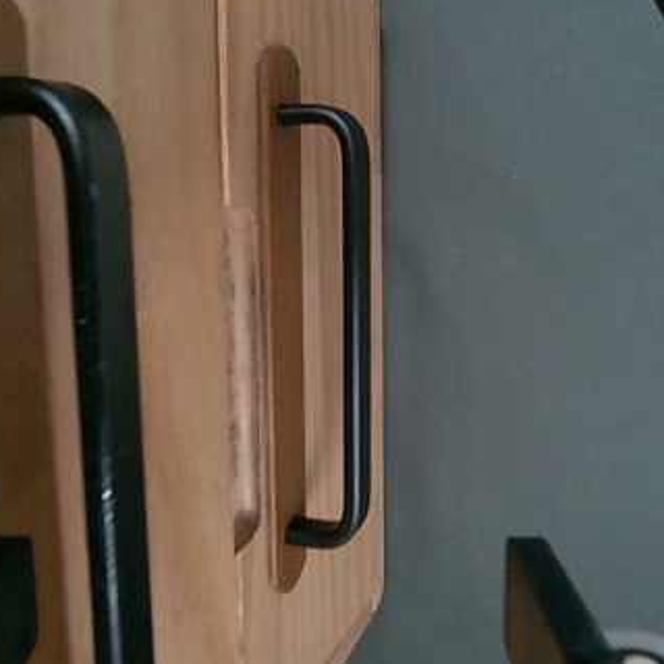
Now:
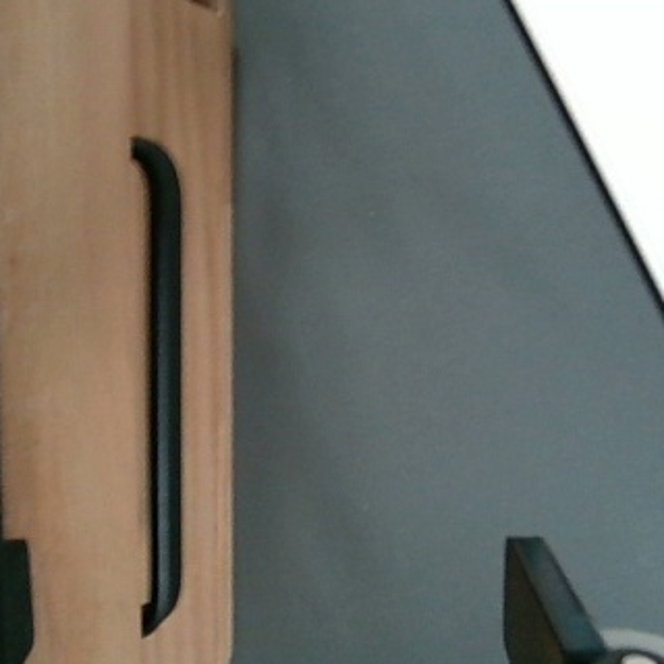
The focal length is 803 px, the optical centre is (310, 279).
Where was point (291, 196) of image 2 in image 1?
[437, 164]
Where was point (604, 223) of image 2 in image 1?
out of view
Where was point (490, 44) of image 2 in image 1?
[631, 14]
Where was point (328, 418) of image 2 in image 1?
[475, 371]
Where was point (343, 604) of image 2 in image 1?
[489, 546]
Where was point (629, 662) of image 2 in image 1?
on the gripper
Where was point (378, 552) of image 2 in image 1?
[524, 497]
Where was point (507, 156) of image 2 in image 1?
[648, 119]
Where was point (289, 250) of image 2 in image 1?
[436, 215]
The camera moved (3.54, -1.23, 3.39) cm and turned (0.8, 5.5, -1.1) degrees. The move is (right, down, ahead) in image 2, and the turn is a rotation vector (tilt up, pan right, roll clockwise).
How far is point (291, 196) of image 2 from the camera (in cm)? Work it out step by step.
Match in image 1: (437, 164)
Lens distortion: small
Corrected for the turn = (437, 164) rotated by (-0.8, -5.5, 1.1) degrees = (361, 178)
Shift in x = 361 − 291 = 70 px
Pixels from centre = 361 − 310 = 51 px
Depth = (focal length × move right − pixels from centre × move ahead) ÷ shift = (803 × 3.54 − 51 × 3.39) ÷ 70 = (2842.62 − 172.89) ÷ 70 = 2669.73 ÷ 70 = 38.1 cm
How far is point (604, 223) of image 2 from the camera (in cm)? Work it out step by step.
Match in image 1: out of view, so can't triangulate
Depth by eye ≈ 33.8 cm
